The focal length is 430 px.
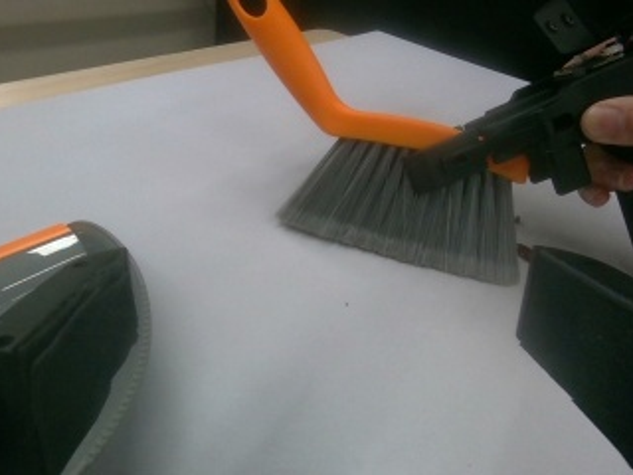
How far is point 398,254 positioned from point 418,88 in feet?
0.992

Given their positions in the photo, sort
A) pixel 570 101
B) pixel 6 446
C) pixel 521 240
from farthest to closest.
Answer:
1. pixel 521 240
2. pixel 570 101
3. pixel 6 446

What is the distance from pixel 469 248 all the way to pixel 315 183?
0.096m

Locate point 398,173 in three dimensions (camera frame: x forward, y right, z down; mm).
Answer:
(248, 46, -37)

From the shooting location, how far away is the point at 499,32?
0.734 m

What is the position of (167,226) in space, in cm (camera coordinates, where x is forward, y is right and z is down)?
(24.6, -8.8, -0.6)

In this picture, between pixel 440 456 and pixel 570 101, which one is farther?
pixel 570 101

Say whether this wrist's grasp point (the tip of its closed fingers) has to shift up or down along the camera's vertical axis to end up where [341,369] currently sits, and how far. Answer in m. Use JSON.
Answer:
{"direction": "down", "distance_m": 0.051}

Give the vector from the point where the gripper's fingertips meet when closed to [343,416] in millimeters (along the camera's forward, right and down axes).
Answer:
(62, 9, 65)

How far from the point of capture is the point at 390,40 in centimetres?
62.9

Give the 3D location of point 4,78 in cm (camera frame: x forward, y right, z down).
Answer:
(122.4, -94.3, -48.3)

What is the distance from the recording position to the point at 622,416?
6.9 centimetres

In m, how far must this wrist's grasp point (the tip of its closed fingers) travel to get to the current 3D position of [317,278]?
0.121

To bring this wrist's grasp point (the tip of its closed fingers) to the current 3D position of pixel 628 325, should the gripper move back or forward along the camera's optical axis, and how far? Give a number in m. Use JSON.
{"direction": "back", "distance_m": 0.046}

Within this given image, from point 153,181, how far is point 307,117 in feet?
0.535

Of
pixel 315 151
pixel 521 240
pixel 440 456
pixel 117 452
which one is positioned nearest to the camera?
pixel 117 452

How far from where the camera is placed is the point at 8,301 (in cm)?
18.8

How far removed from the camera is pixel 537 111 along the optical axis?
0.215 meters

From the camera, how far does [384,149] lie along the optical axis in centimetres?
24.9

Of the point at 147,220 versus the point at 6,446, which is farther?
the point at 147,220

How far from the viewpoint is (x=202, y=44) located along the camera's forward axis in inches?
63.85

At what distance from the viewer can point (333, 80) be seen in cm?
47.1

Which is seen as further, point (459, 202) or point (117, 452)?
point (459, 202)

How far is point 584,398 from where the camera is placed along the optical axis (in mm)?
76

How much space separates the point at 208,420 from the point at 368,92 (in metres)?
0.386

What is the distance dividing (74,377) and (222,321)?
13.5 cm

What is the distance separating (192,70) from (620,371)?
1.470 ft
